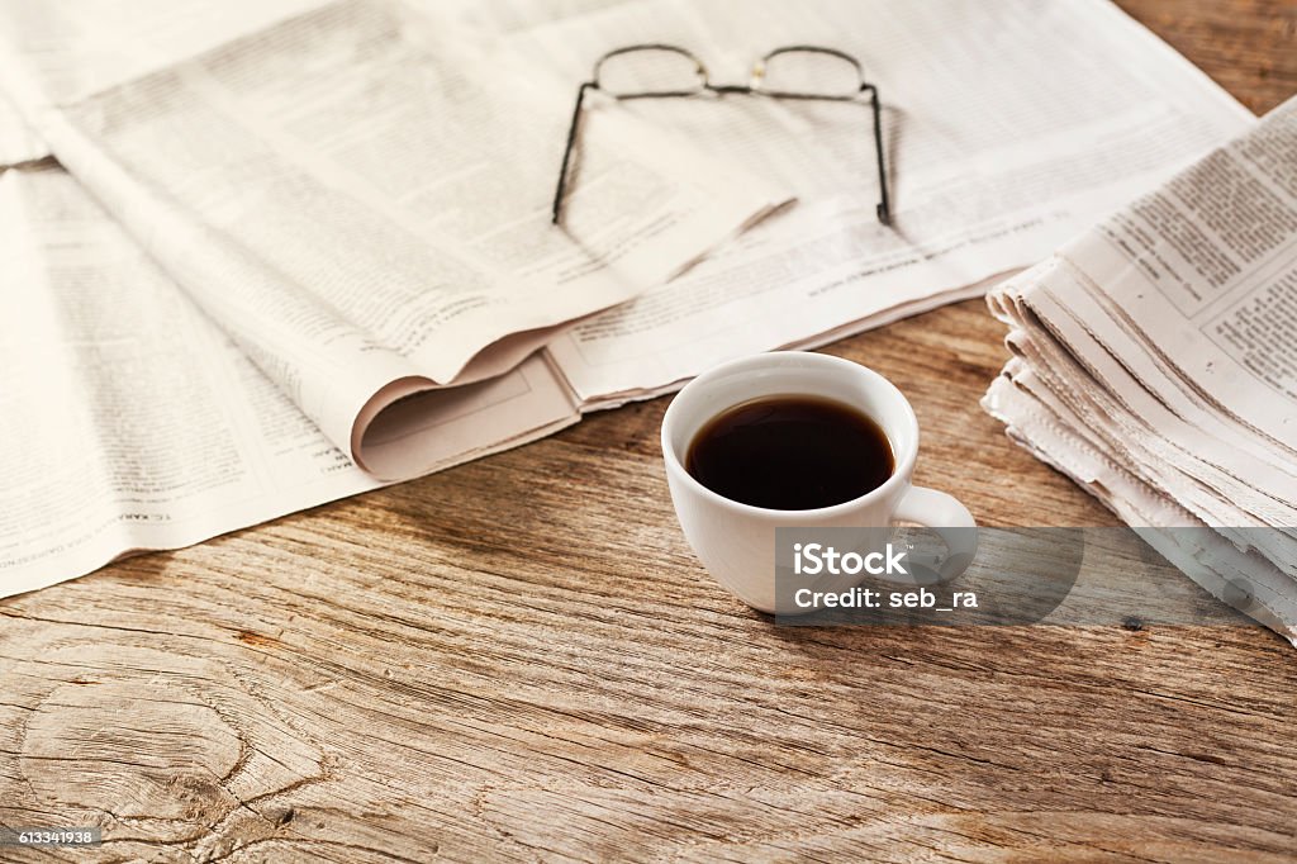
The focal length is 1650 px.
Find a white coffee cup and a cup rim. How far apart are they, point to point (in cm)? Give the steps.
White coffee cup: pixel (752, 526), depth ≈ 48.8 cm
Cup rim: pixel (775, 360), depth ≈ 53.6 cm
Offset in the image plane ≈ 5.2 cm
Depth offset = 53.6 - 48.8 = 4.8 cm
Total distance = √(offset in the image plane² + depth offset²) = √(5.2² + 4.8²) = 7.1 cm
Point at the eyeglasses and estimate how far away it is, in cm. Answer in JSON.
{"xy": [764, 81], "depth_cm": 81.4}
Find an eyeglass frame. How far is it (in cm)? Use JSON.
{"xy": [733, 90], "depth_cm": 80.3}
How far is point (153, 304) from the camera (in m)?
0.703
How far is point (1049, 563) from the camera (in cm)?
55.4
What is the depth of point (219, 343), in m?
0.683
